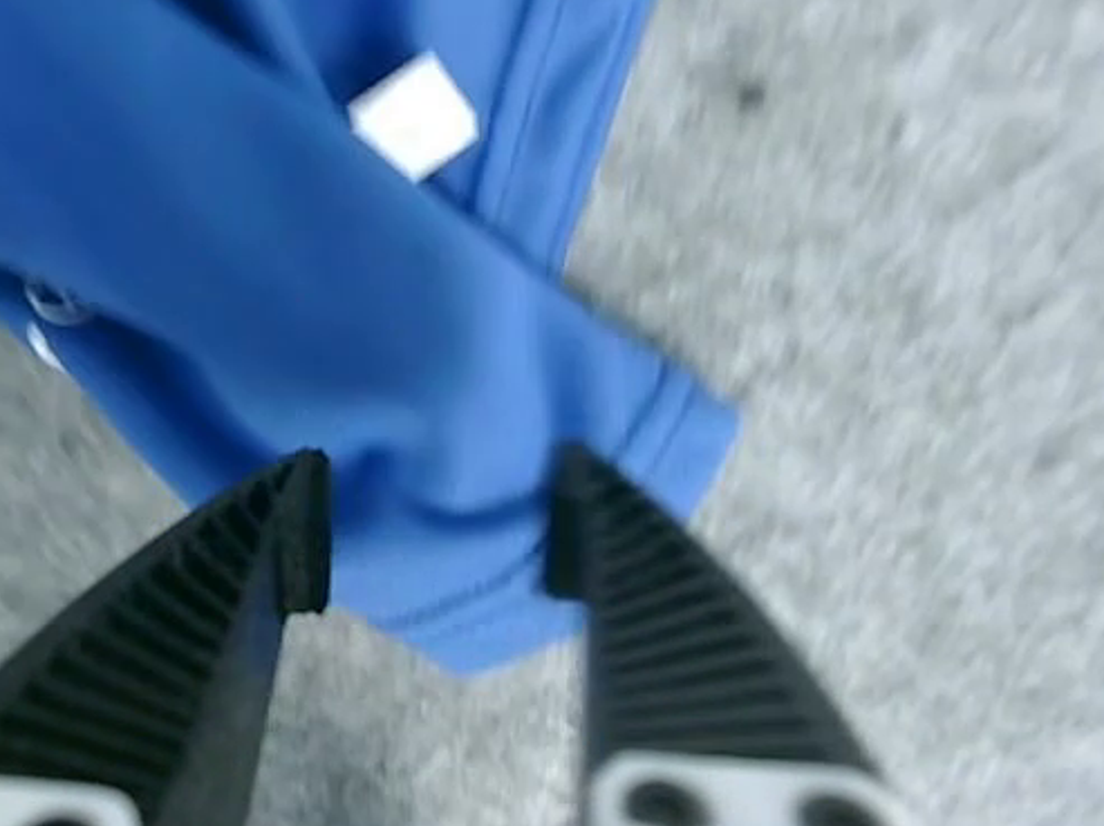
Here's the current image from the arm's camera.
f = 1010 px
[request] How wide must the gripper open to fit around the small white label @ (413,117)? [inches]
[reply] 0.7 inches
[request] Work out how far the small white label @ (413,117) is from the camera's viewpoint. [inches]
[reply] 7.2 inches
